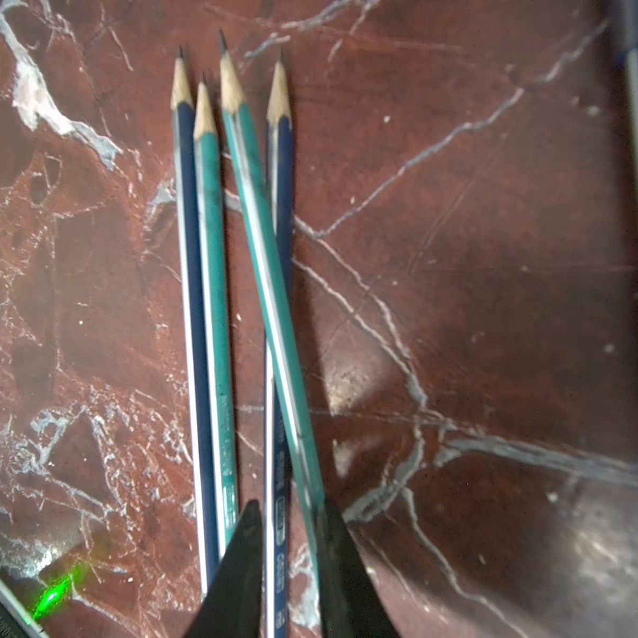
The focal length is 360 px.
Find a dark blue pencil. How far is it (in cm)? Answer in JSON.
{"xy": [184, 114], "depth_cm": 10.5}
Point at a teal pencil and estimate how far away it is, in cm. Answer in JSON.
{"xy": [206, 136], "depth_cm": 10.3}
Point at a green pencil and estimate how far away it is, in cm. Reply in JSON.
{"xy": [280, 337], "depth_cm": 9.5}
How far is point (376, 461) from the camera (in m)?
0.10
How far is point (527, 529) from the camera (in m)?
0.08
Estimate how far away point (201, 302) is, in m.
0.11
